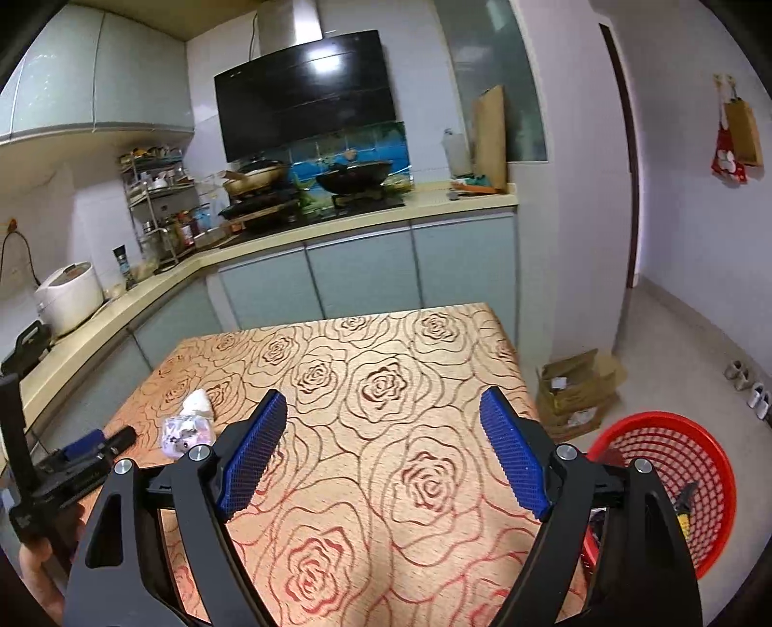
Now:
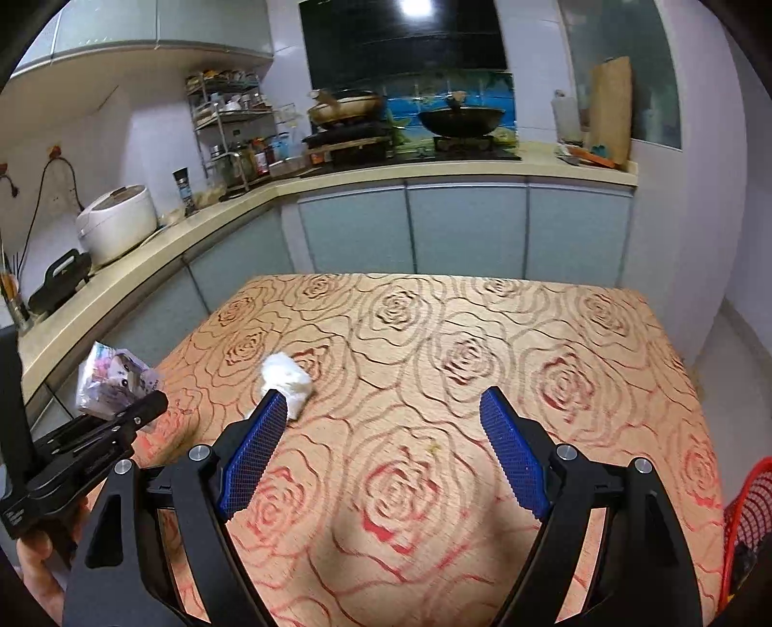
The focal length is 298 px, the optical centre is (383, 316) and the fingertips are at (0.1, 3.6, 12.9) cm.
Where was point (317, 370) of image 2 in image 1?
[220, 399]
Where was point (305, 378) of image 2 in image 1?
[212, 406]
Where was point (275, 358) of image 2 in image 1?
[195, 393]
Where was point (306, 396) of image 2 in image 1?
[212, 420]
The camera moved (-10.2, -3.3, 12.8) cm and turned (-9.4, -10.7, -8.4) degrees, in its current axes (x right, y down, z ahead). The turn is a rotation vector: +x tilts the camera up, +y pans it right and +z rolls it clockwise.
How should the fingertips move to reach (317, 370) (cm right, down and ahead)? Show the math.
Same point in image 1: (220, 399)
Lens distortion: too large to triangulate
Depth ~ 29.3 cm
Right of the camera ~ -6.7 cm
Down from the camera ~ 5.4 cm
From the fingertips = (right, down, depth) - fingertips = (-6.7, 5.4, 29.3) - (0.1, 3.6, 12.9) = (-6.8, 1.8, 16.4) cm
Between the fingers? no
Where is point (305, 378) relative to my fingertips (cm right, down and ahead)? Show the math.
Same point in image 1: (212, 406)
Lens distortion: too large to triangulate
Depth ~ 25.6 cm
Right of the camera ~ -7.0 cm
Down from the camera ~ 5.5 cm
From the fingertips = (right, down, depth) - fingertips = (-7.0, 5.5, 25.6) - (0.1, 3.6, 12.9) = (-7.1, 1.9, 12.7) cm
Between the fingers? no
